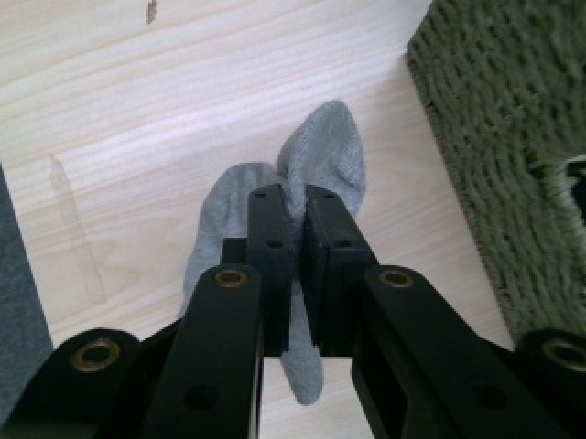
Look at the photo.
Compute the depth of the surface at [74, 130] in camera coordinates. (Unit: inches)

8.7

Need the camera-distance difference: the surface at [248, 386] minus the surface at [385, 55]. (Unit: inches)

-7.1

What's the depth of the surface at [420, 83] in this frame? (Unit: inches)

8.9

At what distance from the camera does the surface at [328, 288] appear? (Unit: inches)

3.4

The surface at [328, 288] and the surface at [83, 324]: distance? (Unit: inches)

7.3

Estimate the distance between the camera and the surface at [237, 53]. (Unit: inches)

9.0

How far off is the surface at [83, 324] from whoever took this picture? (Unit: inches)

8.4

